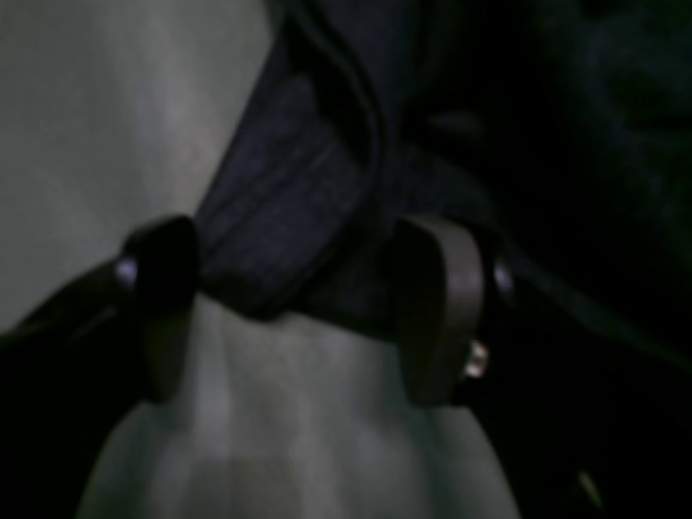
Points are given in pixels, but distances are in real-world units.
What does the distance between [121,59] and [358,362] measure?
0.120 m

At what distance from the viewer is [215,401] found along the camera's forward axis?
0.135m

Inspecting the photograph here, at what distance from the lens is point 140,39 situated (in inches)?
5.37

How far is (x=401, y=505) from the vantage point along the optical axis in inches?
5.19

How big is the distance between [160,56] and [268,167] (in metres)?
0.054

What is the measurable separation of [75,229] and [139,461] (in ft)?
0.256

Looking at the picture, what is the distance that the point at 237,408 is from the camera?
0.441 ft

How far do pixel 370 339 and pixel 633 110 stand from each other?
0.088 meters

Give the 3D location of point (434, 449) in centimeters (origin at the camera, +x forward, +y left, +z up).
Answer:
(13.1, -2.5, -5.5)

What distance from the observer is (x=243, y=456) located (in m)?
0.134

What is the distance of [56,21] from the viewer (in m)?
0.138

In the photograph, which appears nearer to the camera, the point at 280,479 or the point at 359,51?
the point at 359,51

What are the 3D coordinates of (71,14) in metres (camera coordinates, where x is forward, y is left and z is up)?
(0.138, 0.089, 0.080)

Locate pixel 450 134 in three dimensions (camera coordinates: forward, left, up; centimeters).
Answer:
(12.5, -2.8, 3.4)

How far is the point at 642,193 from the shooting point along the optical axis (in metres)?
0.114

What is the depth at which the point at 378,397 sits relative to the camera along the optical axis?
5.19 inches

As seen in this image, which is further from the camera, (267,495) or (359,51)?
(267,495)

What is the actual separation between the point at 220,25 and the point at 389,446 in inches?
5.36

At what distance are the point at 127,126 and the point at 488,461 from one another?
0.148m

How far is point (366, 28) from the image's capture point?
10.6cm

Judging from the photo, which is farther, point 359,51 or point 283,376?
point 283,376
